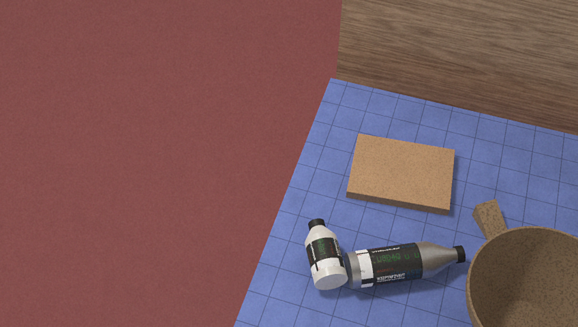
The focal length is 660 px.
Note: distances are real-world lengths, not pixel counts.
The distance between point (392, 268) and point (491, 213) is 0.235 metres.
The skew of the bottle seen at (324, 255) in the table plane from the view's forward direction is 11°.
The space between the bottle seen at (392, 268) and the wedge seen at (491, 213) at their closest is 0.069 metres.
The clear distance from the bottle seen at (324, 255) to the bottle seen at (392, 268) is 0.004 metres.
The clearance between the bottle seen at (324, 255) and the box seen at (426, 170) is 0.083 metres.
